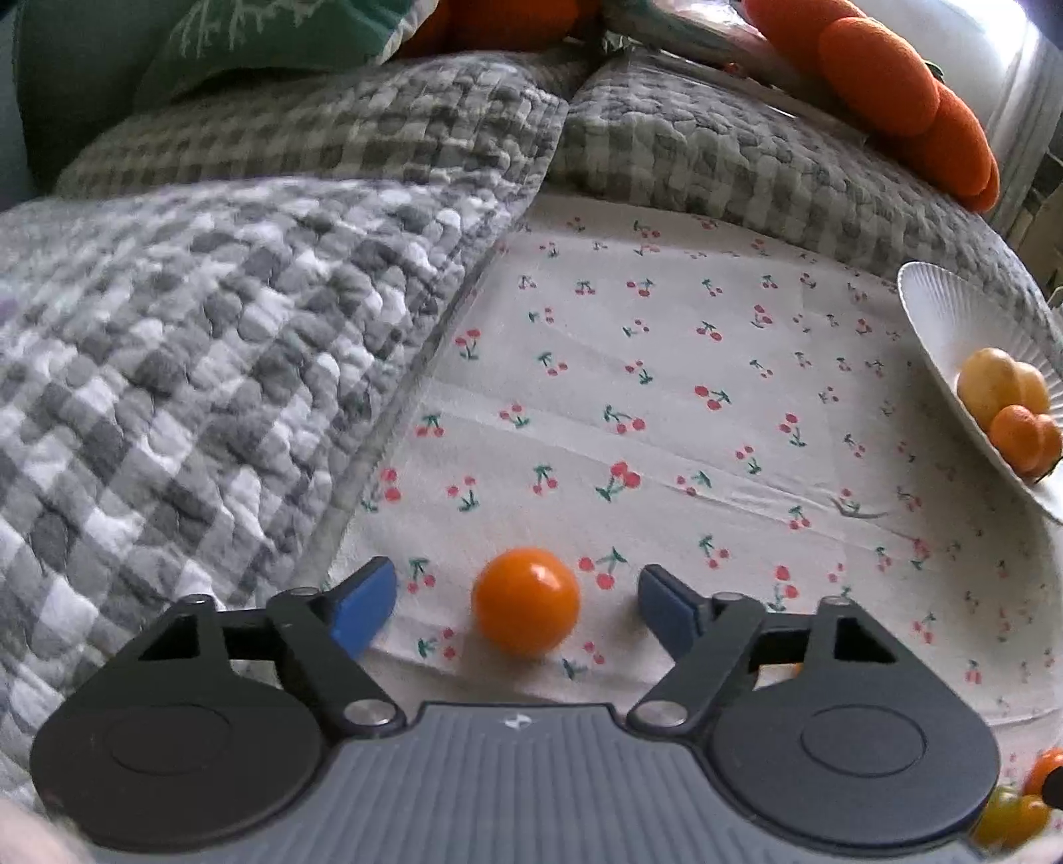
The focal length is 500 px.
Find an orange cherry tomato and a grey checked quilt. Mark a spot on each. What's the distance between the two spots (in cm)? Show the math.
Orange cherry tomato: pixel (525, 602), depth ≈ 12.9 cm
Grey checked quilt: pixel (220, 346), depth ≈ 14.2 cm
Gap in the image plane ≈ 12.7 cm
Depth gap = 14.2 − 12.9 = 1.3 cm
Straight-line distance = √(gap in the image plane² + depth gap²) = √(12.7² + 1.3²) = 12.8 cm
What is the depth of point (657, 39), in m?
0.378
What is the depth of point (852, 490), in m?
0.187
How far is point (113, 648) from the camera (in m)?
0.095
